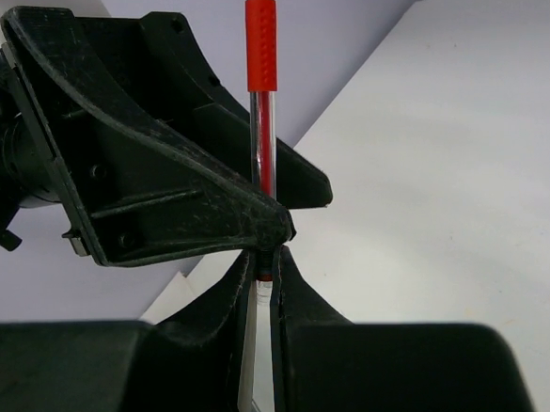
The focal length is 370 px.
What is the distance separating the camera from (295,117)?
0.69m

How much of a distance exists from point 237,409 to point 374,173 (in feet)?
1.53

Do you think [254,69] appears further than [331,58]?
No

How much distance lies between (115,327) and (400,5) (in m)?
0.84

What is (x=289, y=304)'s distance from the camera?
0.09 meters

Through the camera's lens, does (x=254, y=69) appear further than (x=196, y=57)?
No

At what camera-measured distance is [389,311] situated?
0.37 m

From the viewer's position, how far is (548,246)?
30.9cm

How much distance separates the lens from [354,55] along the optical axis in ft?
2.33

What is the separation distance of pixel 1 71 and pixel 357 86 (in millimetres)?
577

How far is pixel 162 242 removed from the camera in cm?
15.4

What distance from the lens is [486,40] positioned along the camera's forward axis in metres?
0.51

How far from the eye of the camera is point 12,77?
0.484 feet

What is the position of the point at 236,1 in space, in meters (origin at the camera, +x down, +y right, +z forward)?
(-0.321, -0.061, 0.583)

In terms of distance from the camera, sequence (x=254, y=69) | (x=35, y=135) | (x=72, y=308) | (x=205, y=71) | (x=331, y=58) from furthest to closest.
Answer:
1. (x=331, y=58)
2. (x=72, y=308)
3. (x=205, y=71)
4. (x=35, y=135)
5. (x=254, y=69)

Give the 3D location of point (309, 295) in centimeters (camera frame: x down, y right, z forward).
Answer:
(2.3, 0.9, 9.5)

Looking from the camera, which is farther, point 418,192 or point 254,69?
point 418,192

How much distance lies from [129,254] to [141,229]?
0.44 inches

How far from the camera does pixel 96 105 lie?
13.4cm

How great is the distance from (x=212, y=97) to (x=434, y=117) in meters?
0.41

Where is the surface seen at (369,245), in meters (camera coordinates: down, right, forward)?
(0.046, 0.111, 0.436)

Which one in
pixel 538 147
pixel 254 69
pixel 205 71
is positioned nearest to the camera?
pixel 254 69

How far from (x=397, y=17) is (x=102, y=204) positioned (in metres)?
0.76
